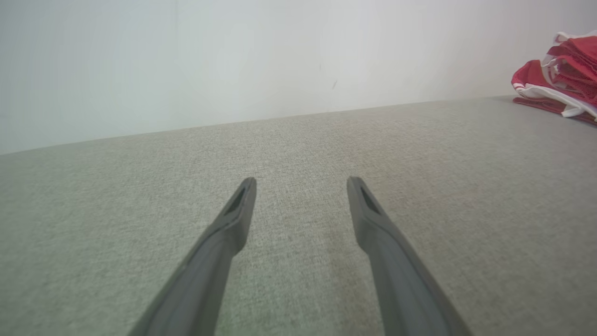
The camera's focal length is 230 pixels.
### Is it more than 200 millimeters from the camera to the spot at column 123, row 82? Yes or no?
Yes.

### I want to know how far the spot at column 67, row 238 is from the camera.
Approximately 128 millimeters.

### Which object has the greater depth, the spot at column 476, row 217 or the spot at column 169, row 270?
The spot at column 476, row 217.

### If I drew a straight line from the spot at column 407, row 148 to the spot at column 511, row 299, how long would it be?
Approximately 140 millimeters.

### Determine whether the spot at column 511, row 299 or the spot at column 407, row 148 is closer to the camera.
The spot at column 511, row 299.

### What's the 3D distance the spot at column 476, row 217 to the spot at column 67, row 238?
Approximately 254 millimeters.

